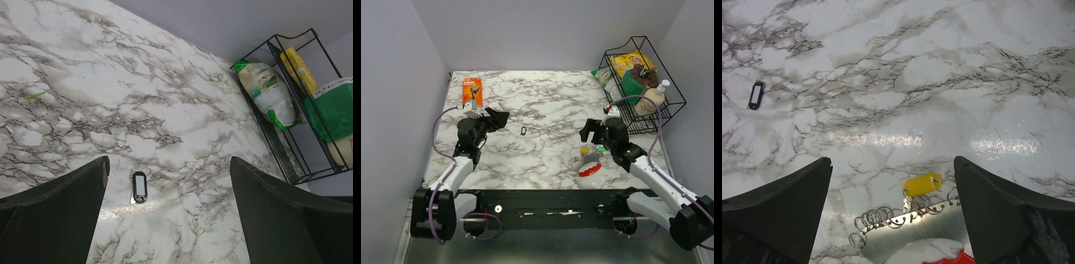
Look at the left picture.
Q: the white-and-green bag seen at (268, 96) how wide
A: 10.7 cm
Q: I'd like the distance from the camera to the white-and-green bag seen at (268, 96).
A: 65.4 cm
